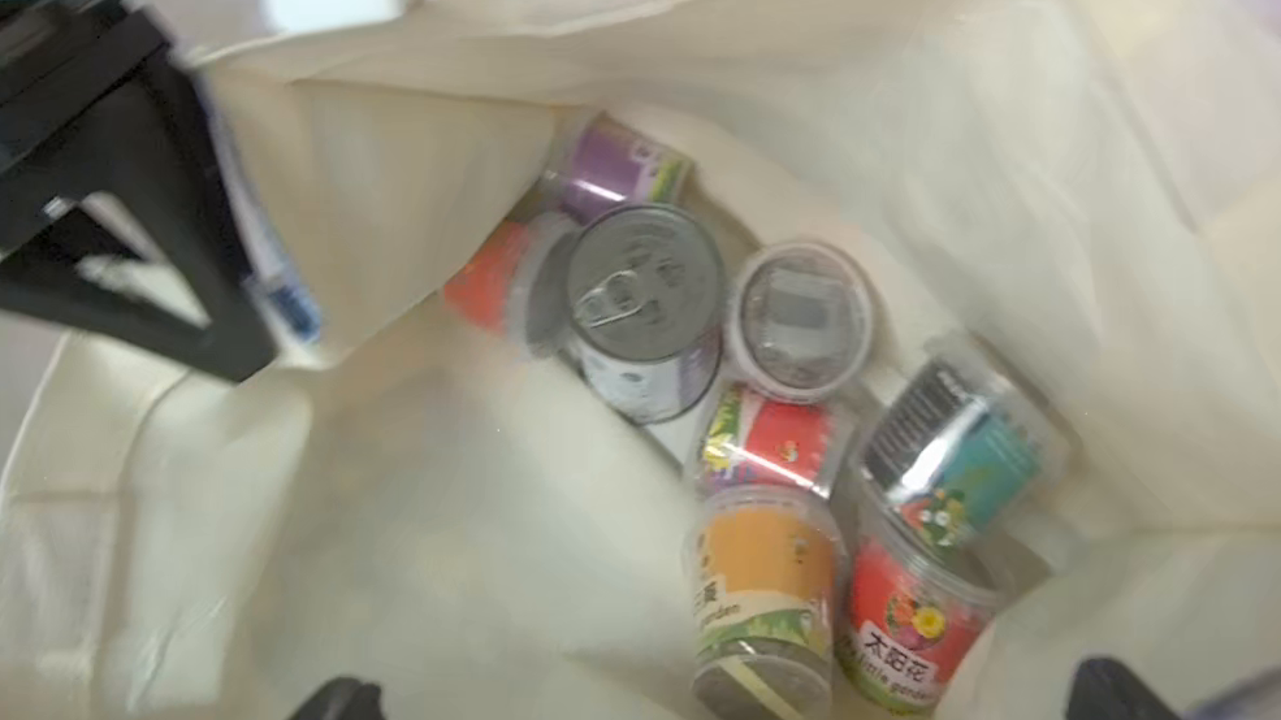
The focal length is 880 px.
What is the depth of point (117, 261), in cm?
23.1
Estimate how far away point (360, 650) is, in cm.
36.6
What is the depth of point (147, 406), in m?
0.262
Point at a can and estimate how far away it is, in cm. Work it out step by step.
Pixel: (648, 261)
Edge pixels: (568, 314), (721, 314)
Size in pixels = 721 - 568 = 153 px
Physical size ~ 6.9 cm
Depth = focal length * physical size / size in pixels = 880 * 6.9 / 153 = 39.7 cm
